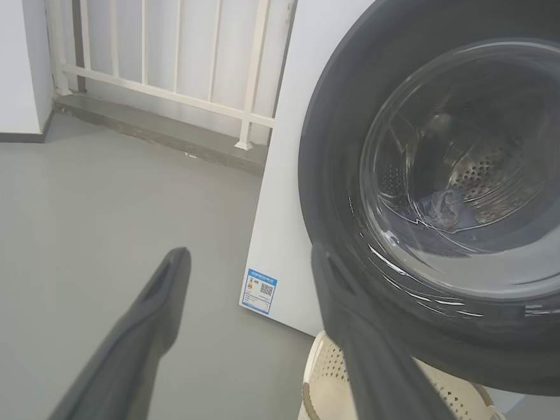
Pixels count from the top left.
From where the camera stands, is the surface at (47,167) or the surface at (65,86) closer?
The nearer one is the surface at (47,167).

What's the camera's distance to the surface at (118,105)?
Roughly 148.5 cm.

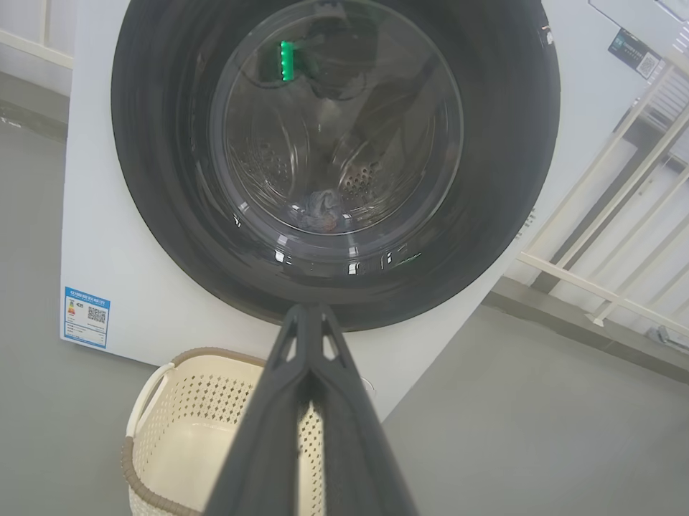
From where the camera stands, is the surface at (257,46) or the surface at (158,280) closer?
The nearer one is the surface at (257,46).

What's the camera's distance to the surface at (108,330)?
Roughly 50.0 cm.

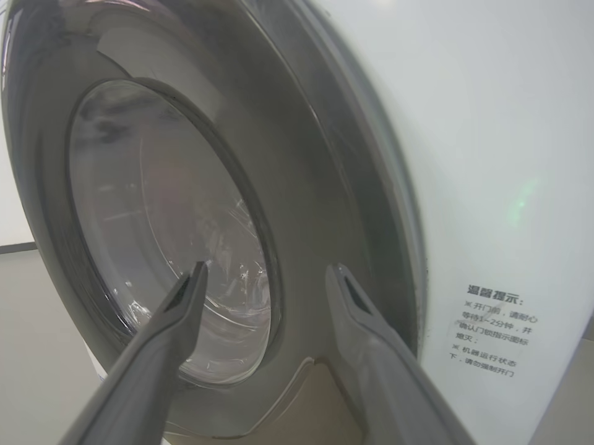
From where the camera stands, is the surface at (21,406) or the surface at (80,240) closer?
The nearer one is the surface at (80,240).

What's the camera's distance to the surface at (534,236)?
Roughly 13.0 cm.

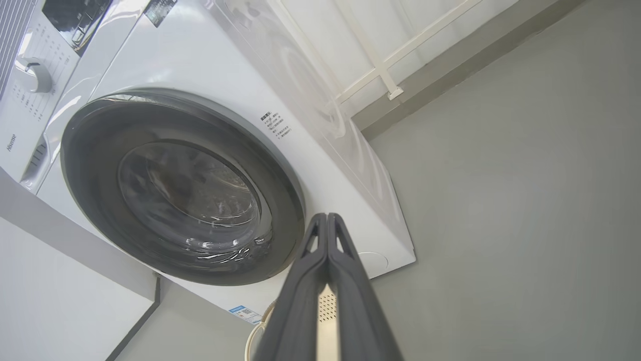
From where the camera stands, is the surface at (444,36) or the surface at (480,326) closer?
The nearer one is the surface at (480,326).

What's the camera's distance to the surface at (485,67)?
Roughly 92.1 cm.

